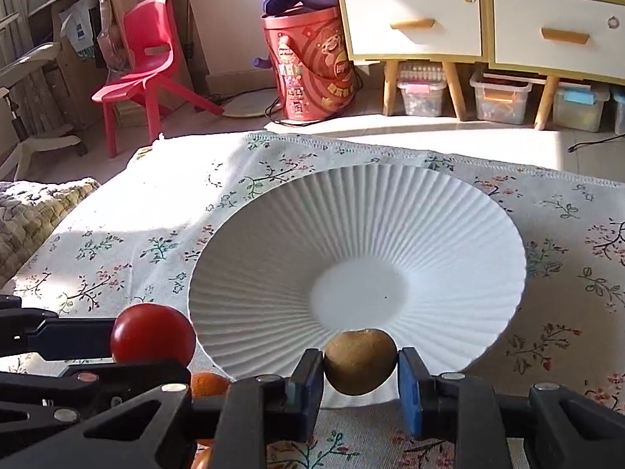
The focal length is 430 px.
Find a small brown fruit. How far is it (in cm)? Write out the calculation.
Location: (357, 357)
Edge pixels: (360, 330), (360, 394)
Apparent span = 394 - 330 = 64 px
Actual span ≈ 2.1 cm
Depth = focal length × actual span / apparent span = 430 × 2.1 / 64 = 14.1 cm
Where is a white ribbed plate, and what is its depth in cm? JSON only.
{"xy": [403, 250], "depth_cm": 30.4}
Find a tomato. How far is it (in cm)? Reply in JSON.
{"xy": [148, 331], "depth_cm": 15.6}
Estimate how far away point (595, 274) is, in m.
0.282
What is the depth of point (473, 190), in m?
0.296
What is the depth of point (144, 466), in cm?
5.5
